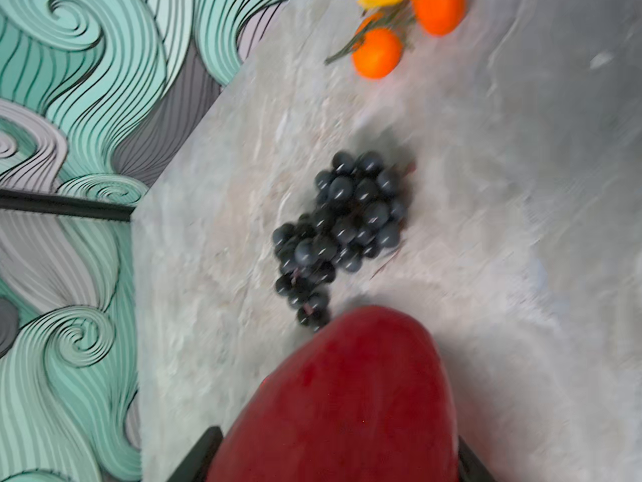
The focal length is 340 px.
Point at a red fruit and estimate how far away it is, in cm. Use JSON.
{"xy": [342, 449], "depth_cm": 6.6}
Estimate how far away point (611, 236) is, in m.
0.177
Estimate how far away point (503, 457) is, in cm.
20.6
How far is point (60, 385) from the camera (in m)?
0.636
